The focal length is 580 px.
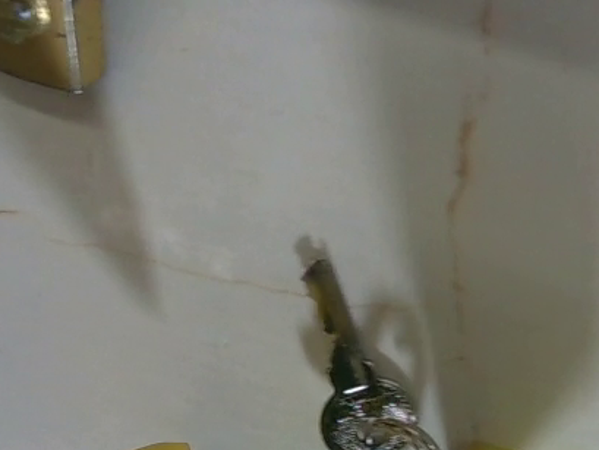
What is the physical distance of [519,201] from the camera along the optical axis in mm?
81

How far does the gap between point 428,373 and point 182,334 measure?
43 millimetres

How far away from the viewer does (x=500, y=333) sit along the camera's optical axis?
85 millimetres

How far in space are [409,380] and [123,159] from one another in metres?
0.059

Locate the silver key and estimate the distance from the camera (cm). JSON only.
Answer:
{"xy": [353, 384], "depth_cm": 8.9}

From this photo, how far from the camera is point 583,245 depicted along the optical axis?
7.9 cm

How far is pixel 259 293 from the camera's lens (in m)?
0.094

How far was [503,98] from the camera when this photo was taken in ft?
0.258

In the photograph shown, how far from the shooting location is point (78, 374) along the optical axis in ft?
0.355

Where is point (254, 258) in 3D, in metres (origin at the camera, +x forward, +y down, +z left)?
(0.094, 0.006, 0.007)

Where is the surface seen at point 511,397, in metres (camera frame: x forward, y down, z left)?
(0.086, 0.027, -0.033)

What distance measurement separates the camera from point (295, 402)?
3.81 inches

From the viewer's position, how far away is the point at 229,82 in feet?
0.291

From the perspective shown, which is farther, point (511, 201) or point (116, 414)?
point (116, 414)

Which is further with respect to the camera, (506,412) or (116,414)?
(116,414)

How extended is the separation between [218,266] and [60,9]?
0.141 feet

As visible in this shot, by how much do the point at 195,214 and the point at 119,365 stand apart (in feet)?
0.110
